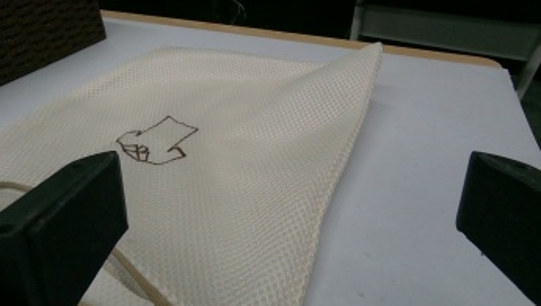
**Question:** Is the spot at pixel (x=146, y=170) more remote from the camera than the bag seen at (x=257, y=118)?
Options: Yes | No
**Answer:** No

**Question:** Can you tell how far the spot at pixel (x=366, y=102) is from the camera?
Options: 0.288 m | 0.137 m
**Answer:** 0.288 m

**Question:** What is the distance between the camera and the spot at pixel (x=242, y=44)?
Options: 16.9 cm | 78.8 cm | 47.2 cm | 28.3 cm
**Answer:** 47.2 cm

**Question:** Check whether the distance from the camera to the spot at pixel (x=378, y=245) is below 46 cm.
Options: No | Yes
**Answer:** Yes

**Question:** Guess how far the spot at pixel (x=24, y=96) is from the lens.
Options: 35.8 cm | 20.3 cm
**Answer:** 35.8 cm

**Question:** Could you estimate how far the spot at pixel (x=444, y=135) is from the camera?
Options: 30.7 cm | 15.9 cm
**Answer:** 30.7 cm

